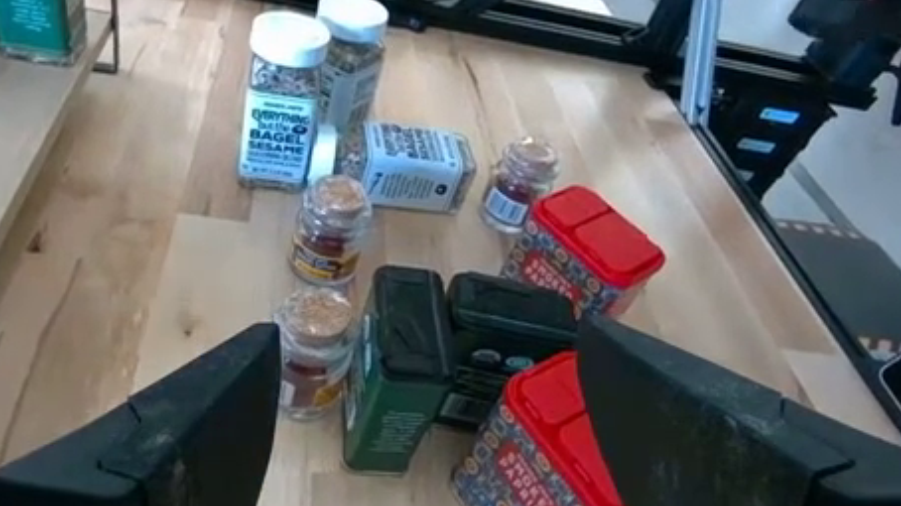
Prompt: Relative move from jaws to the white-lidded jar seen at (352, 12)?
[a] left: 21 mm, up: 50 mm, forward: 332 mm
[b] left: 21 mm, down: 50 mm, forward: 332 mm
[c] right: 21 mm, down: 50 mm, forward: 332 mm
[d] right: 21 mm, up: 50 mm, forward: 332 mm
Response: [a] left: 21 mm, up: 50 mm, forward: 332 mm

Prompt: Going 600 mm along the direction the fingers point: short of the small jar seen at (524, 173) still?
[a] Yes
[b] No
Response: [b] No

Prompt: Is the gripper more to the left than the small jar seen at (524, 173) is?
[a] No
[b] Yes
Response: [b] Yes

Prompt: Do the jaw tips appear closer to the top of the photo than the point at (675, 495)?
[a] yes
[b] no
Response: [a] yes

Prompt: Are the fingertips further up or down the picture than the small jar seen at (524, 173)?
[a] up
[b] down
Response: [b] down

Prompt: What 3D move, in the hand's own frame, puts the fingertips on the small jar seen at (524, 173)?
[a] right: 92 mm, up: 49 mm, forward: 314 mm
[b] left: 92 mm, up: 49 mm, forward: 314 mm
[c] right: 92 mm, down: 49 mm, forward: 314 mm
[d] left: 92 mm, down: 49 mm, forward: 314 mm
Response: [c] right: 92 mm, down: 49 mm, forward: 314 mm

